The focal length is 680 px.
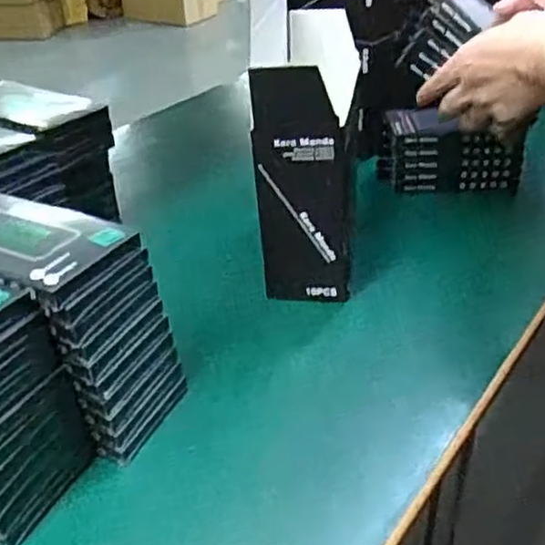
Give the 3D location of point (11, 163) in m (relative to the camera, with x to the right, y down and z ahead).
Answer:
(-0.203, -0.085, 0.531)

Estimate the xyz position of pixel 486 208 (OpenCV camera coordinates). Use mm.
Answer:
(223, -67, 706)

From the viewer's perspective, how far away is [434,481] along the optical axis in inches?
16.36

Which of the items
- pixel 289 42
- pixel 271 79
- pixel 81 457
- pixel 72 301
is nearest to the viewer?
pixel 72 301

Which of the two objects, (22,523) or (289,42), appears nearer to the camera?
(22,523)

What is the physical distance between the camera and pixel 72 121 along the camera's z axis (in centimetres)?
57.8

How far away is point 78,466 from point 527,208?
511 millimetres

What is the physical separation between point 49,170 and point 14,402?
0.251 m

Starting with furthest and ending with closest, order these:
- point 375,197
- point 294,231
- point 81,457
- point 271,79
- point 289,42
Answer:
point 375,197
point 289,42
point 294,231
point 271,79
point 81,457

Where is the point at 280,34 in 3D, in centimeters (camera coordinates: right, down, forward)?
(0.7, -20.6, 58.7)

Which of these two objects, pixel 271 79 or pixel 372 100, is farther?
pixel 372 100

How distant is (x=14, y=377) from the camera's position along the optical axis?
0.370 m

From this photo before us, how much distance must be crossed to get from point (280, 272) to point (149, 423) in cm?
16.9

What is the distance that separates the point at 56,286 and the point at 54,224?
68 mm

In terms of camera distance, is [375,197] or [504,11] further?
[375,197]

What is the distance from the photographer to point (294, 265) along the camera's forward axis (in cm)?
54.8

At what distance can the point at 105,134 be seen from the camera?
61.8 centimetres

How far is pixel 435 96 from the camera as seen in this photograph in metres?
0.599

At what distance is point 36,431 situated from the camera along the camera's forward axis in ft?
1.277

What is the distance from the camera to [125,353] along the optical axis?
42.3 centimetres

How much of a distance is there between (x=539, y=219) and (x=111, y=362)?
1.578ft

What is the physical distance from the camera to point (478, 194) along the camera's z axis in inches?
27.55

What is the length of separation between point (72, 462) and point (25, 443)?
4.2 cm
